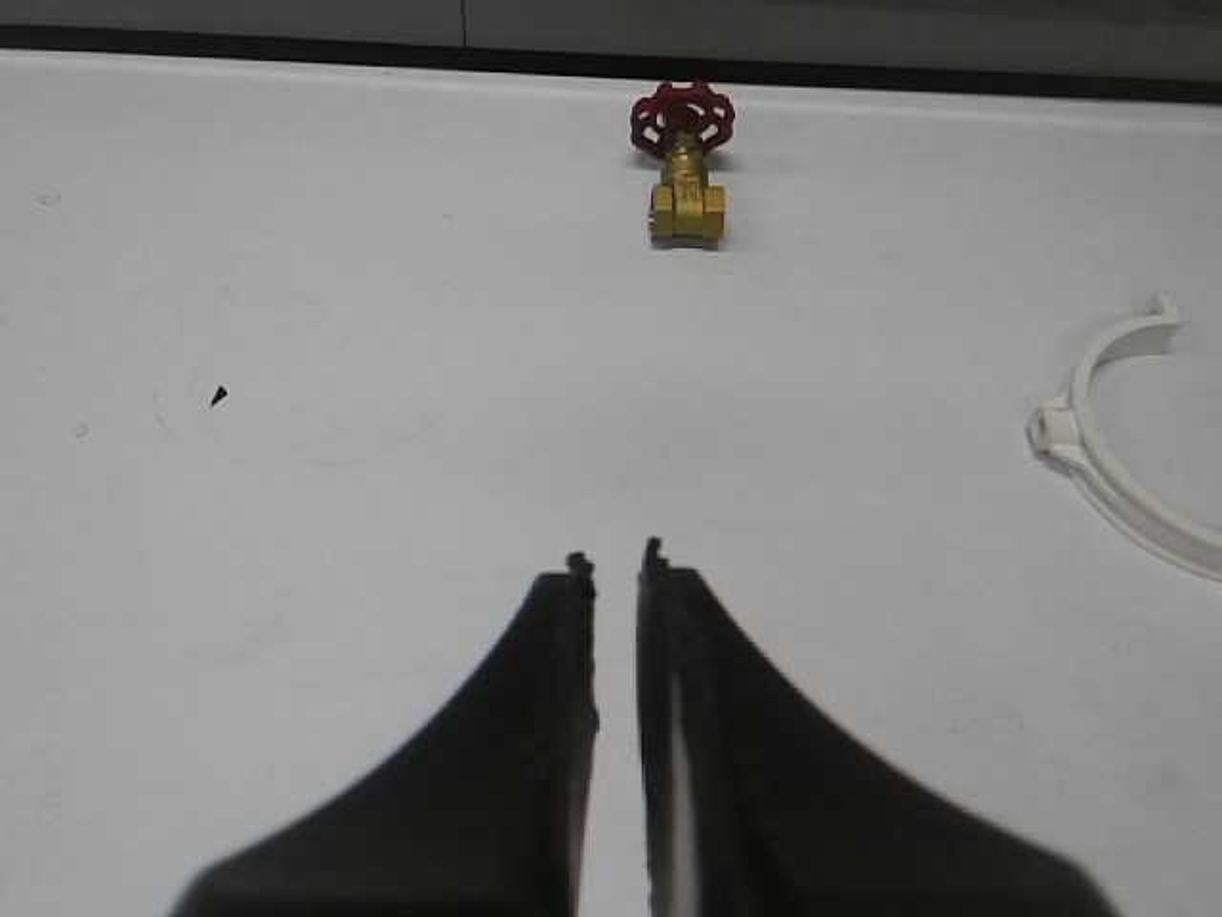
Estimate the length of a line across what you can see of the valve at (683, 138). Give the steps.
Physical size: about 7.2 cm
Opposite edges: (683, 86), (683, 234)
Apparent size = 234 - 86 = 148 px
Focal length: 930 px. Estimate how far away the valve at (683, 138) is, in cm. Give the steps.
Depth = focal length * physical size / apparent size = 930 * 7.2 / 148 = 45.2 cm
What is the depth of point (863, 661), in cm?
33.0
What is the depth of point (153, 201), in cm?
44.6
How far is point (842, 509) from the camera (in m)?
0.37
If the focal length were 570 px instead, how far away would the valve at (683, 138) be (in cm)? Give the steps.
Depth = focal length * physical size / apparent size = 570 * 7.2 / 148 = 27.7 cm
